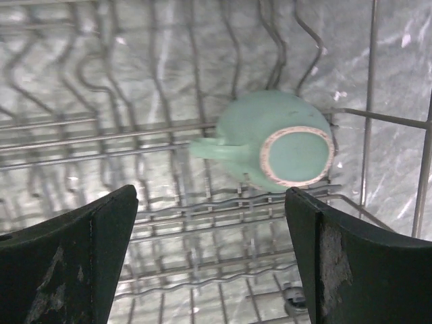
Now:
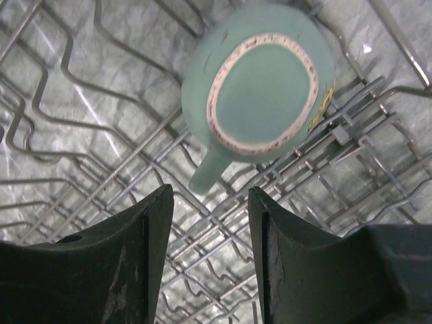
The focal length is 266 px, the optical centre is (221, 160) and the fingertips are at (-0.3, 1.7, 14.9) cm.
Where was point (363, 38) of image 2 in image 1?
[342, 158]
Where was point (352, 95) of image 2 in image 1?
[319, 185]
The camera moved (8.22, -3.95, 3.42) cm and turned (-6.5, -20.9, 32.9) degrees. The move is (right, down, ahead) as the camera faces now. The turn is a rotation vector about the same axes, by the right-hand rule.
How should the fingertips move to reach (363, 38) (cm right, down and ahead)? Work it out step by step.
In image 1: (342, 158)
Lens distortion: small
Without the rotation = (342, 158) rotated by (6.5, 20.9, -32.9) degrees = (449, 5)
Parallax in x = 449 - 363 = 86 px
Pixels from centre = 449 - 221 = 228 px
Depth = (focal length * move right - pixels from centre * move ahead) / parallax = (266 * 8.22 - 228 * 3.42) / 86 = (2186.52 - 779.76) / 86 = 1406.76 / 86 = 16.4 cm
Right of the camera ≈ 8.9 cm
Down from the camera ≈ -7.6 cm
Offset = (right, down, depth) - fingertips = (8.9, -7.6, 16.4) - (-0.3, 1.7, 14.9) = (9.2, -9.3, 1.5) cm
Would closing now pinch that exact spot? no
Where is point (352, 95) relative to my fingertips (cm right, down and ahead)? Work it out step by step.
In image 1: (319, 185)
Lens distortion: small
Without the rotation = (319, 185) rotated by (6.5, 20.9, -32.9) degrees = (436, 55)
Parallax in x = 436 - 352 = 84 px
Pixels from centre = 436 - 221 = 215 px
Depth = (focal length * move right - pixels from centre * move ahead) / parallax = (266 * 8.22 - 215 * 3.42) / 84 = (2186.52 - 735.3) / 84 = 1451.22 / 84 = 17.3 cm
Right of the camera = (x - centre x) * depth / focal length = (352 - 221) * 17.3 / 266 = 8.5 cm
Down from the camera = (y - centre y) * depth / focal length = (95 - 160) * 17.3 / 266 = -4.2 cm
Offset = (right, down, depth) - fingertips = (8.5, -4.2, 17.3) - (-0.3, 1.7, 14.9) = (8.8, -5.9, 2.4) cm
Would closing now pinch that exact spot? no
